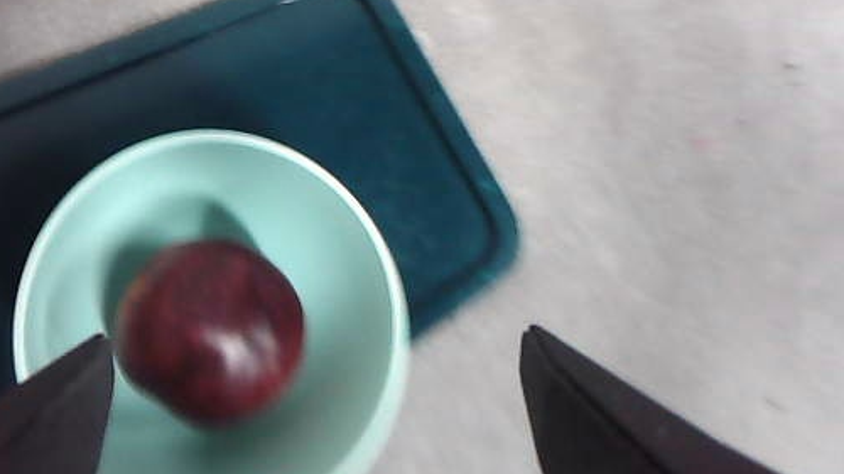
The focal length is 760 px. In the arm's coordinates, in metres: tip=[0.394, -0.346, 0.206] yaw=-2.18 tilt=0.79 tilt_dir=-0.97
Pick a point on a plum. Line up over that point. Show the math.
Plum: pixel (213, 329)
Spot straight below the gripper: (179, 409)
Error right in the image: about 0.007 m
Error up in the image: about 0.025 m
Image right, in the arm's axes = (cos(yaw), sin(yaw)) = (cos(-2.18), sin(-2.18)) = (-0.572, -0.820)
Image up, in the arm's axes = (-sin(yaw), cos(yaw)) = (0.820, -0.572)
Move = error right * image right + error up * image up = 0.007 * (-0.572, -0.820) + 0.025 * (0.820, -0.572) = (0.016, -0.020) m
New position = tip + move = (0.394, -0.346) + (0.016, -0.020) = (0.410, -0.366) m
Length of the move = sqrt(0.016^2 + (-0.020)^2) = 0.026 m
Lined up before moving (within 0.02 m)? 0.026 >= 0.02, so no
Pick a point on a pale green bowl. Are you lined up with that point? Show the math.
Pale green bowl: pixel (358, 253)
Spot straight below the gripper: (179, 409)
Error right in the image: about 0.057 m
Error up in the image: about 0.052 m
Image right, in the arm's axes = (cos(yaw), sin(yaw)) = (cos(-2.18), sin(-2.18)) = (-0.572, -0.820)
Image up, in the arm's axes = (-sin(yaw), cos(yaw)) = (0.820, -0.572)
Move = error right * image right + error up * image up = 0.057 * (-0.572, -0.820) + 0.052 * (0.820, -0.572) = (0.010, -0.076) m
New position = tip + move = (0.394, -0.346) + (0.010, -0.076) = (0.404, -0.422) m
Length of the move = sqrt(0.010^2 + (-0.076)^2) = 0.077 m
Lined up (within 0.02 m)? 0.077 >= 0.02, so no
